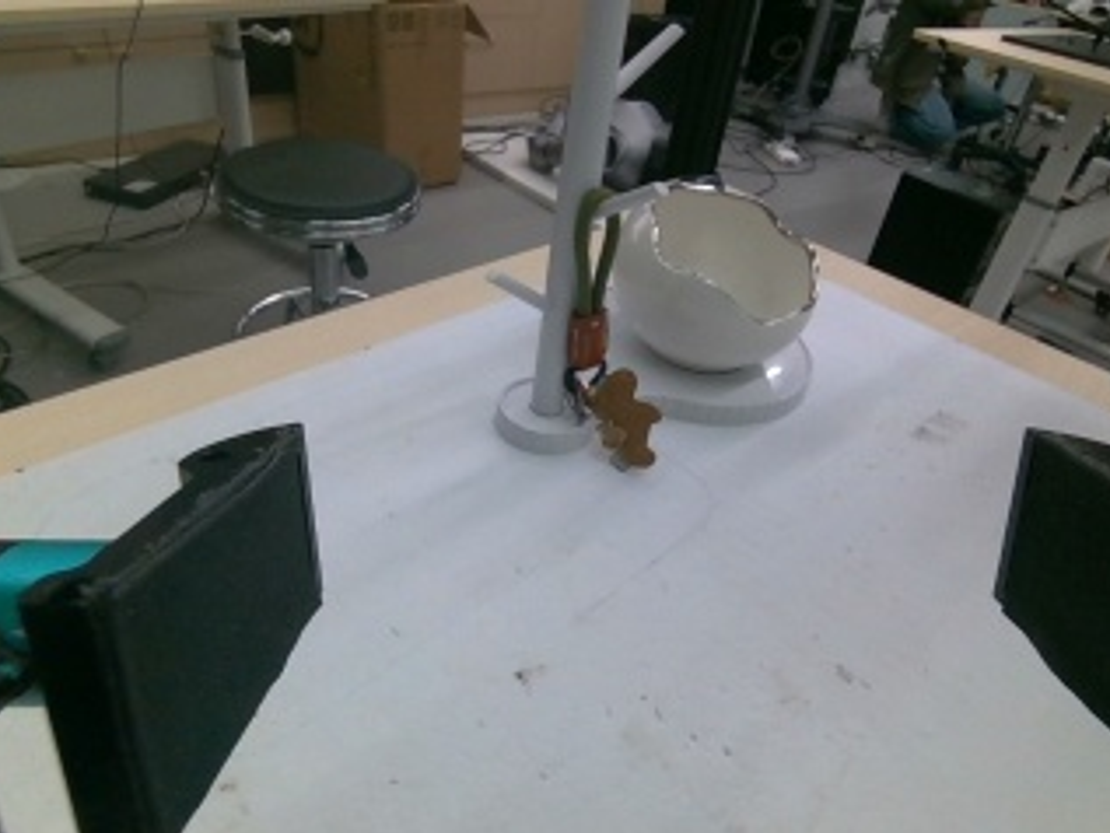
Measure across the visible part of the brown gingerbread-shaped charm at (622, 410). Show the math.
Real span ≈ 5.6 cm
Edges: (605, 375), (649, 463)
Span in pixels = √((649 - 605)² + (463 - 375)²) = 98 px
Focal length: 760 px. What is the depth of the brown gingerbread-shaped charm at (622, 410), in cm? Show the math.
Distance = focal length · real span / span in pixels = 760 · 5.6 / 98 = 43.4 cm
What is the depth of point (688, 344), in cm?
47.3
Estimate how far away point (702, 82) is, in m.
1.499
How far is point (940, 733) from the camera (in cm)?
32.3
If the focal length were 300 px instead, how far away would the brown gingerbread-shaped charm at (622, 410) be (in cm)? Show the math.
Distance = focal length · real span / span in pixels = 300 · 5.6 / 98 = 17.1 cm
